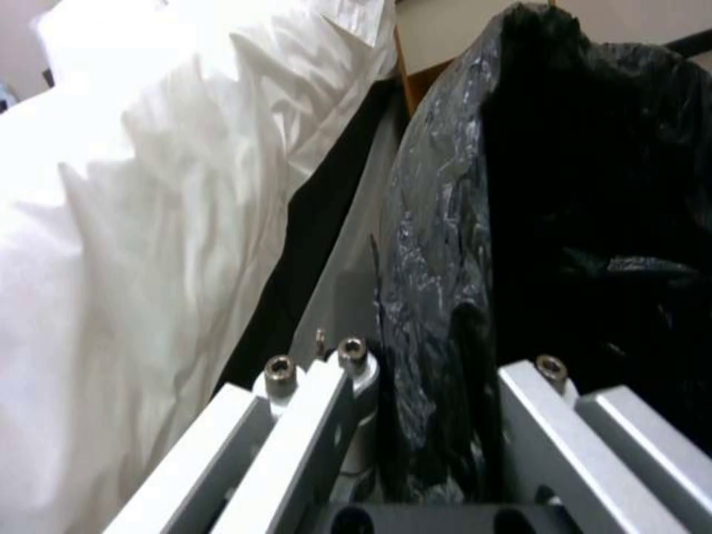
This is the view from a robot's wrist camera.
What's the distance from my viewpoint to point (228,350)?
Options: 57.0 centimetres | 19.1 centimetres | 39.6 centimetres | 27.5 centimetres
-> 39.6 centimetres
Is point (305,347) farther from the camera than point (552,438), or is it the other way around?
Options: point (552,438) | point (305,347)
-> point (305,347)
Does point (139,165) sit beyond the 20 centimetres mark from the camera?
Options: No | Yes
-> Yes
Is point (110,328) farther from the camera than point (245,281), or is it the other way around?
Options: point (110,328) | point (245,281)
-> point (245,281)
